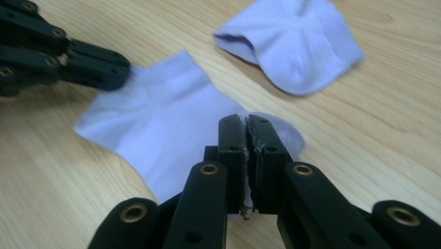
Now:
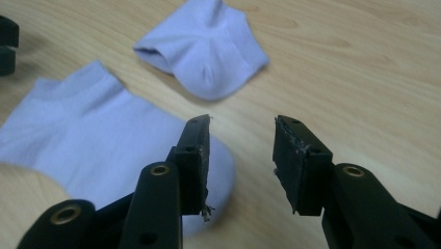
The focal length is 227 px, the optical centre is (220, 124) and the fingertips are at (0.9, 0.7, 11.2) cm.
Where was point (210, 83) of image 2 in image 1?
[300, 77]
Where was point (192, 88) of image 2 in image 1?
[279, 81]
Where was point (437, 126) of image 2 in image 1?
out of view
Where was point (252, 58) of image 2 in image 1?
[344, 53]
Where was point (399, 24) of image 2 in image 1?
out of view
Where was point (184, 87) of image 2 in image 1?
[269, 79]
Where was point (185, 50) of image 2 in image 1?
[274, 39]
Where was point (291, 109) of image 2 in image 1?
[389, 112]
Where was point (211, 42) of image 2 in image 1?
[302, 32]
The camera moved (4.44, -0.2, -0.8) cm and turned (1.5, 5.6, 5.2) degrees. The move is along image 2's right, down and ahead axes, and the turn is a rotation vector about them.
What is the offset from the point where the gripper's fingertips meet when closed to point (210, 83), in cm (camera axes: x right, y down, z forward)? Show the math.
Match in image 1: (300, 77)
Lens distortion: small
Without the rotation = (300, 77) rotated by (-1.5, -5.6, -5.2) degrees = (271, 79)
Disparity in x = 271 − 210 = 61 px
Pixels from centre = 271 − 220 = 51 px
Depth = (focal length × move right − pixels from centre × move ahead) ÷ disparity = (227 × 4.44 − 51 × (-0.8)) ÷ 61 = (1007.88 − (-40.8)) ÷ 61 = 1048.68 ÷ 61 = 17.2 cm
Right of the camera = (x − centre x) × depth ÷ focal length = (210 − 220) × 17.2 ÷ 227 = -0.8 cm
Down from the camera = (y − centre y) × depth ÷ focal length = (83 − 124) × 17.2 ÷ 227 = -3.1 cm
Offset = (right, down, depth) − fingertips = (-0.8, -3.1, 17.2) − (0.9, 0.7, 11.2) = (-1.7, -3.8, 6.0) cm
Between the fingers? no
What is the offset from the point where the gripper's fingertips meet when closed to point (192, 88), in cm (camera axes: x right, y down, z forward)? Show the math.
Match in image 1: (279, 81)
Lens distortion: small
Without the rotation = (279, 81) rotated by (-1.5, -5.6, -5.2) degrees = (252, 84)
Disparity in x = 252 − 192 = 60 px
Pixels from centre = 252 − 220 = 32 px
Depth = (focal length × move right − pixels from centre × move ahead) ÷ disparity = (227 × 4.44 − 32 × (-0.8)) ÷ 60 = (1007.88 − (-25.6)) ÷ 60 = 1033.48 ÷ 60 = 17.2 cm
Right of the camera = (x − centre x) × depth ÷ focal length = (192 − 220) × 17.2 ÷ 227 = -2.1 cm
Down from the camera = (y − centre y) × depth ÷ focal length = (88 − 124) × 17.2 ÷ 227 = -2.7 cm
Offset = (right, down, depth) − fingertips = (-2.1, -2.7, 17.2) − (0.9, 0.7, 11.2) = (-3.0, -3.4, 6.0) cm
Between the fingers? no
